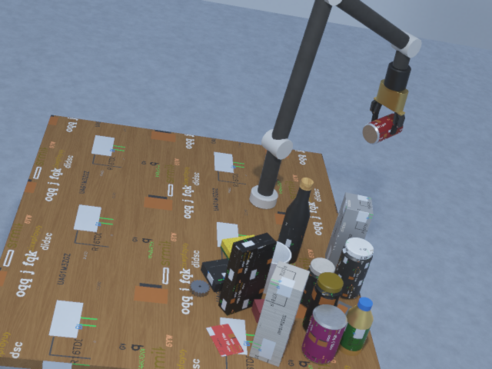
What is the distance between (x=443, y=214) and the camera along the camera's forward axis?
12.722ft

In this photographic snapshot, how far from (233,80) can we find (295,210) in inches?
122.00

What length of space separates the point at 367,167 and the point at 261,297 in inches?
100.37

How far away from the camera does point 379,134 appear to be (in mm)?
2169

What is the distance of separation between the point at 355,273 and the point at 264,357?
0.321 m

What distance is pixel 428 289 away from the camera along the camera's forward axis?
3.309 metres

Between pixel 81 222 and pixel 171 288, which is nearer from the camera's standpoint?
pixel 171 288

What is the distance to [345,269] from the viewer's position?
1.712 meters

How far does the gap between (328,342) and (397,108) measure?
0.869 m

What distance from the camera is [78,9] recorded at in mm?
5230

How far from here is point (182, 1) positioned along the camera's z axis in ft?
18.954

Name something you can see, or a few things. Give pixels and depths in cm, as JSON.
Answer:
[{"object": "box", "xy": [278, 313], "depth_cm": 145.9}]

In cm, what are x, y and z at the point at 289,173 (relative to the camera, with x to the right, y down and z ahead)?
(13.1, -3.3, 219.2)

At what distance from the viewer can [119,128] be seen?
87.17 inches

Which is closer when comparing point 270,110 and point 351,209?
point 351,209

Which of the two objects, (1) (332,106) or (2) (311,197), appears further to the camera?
(1) (332,106)

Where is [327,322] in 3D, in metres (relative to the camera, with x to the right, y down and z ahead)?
(0.168, 0.286, 1.510)

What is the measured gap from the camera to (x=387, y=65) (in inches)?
216.50
